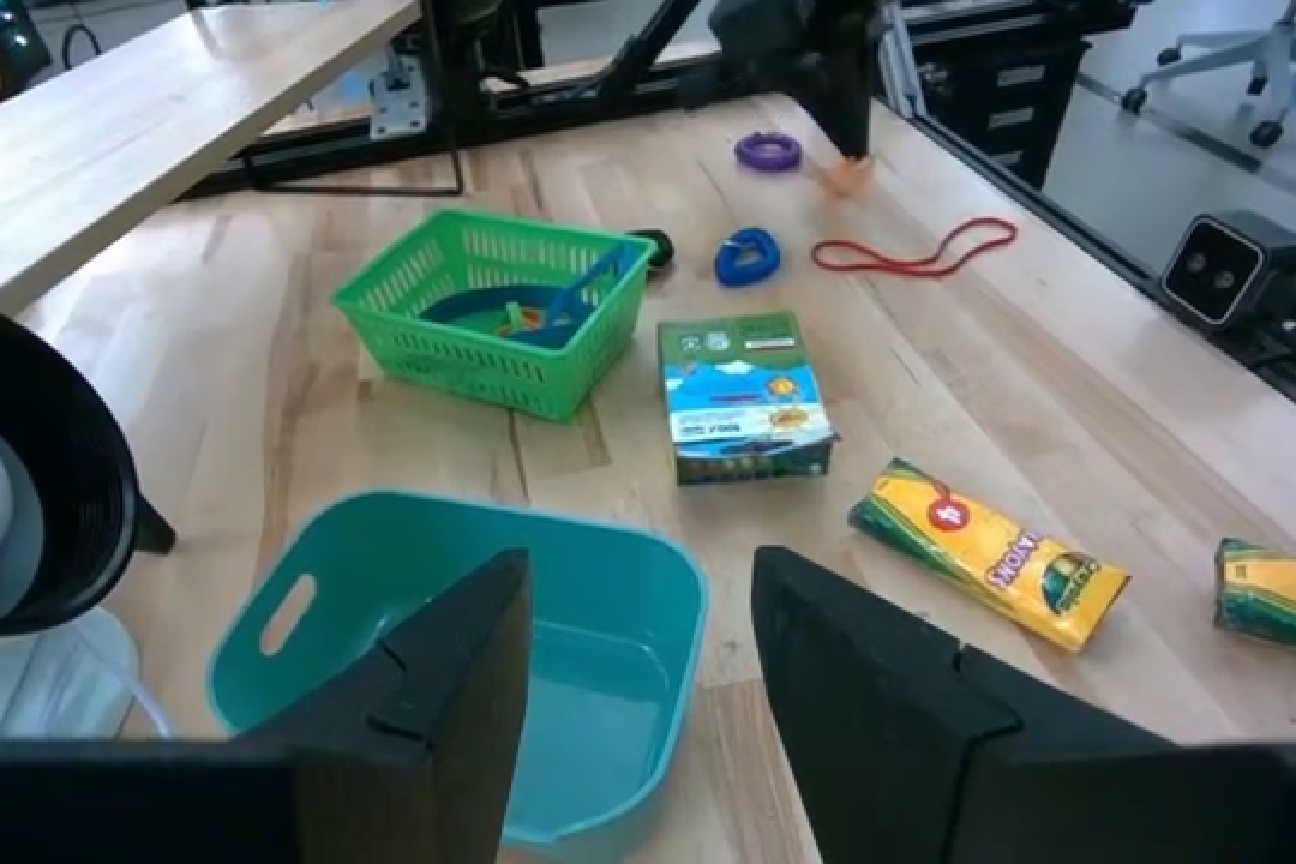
### To bring the yellow crayon packet near (1009, 565) to the teal bin near (390, 543), should the robot move it toward the left or the right side of the image?
Left.

### Can you confirm whether the yellow crayon packet near (1009, 565) is wider than 20 millimeters? Yes or no?
Yes.

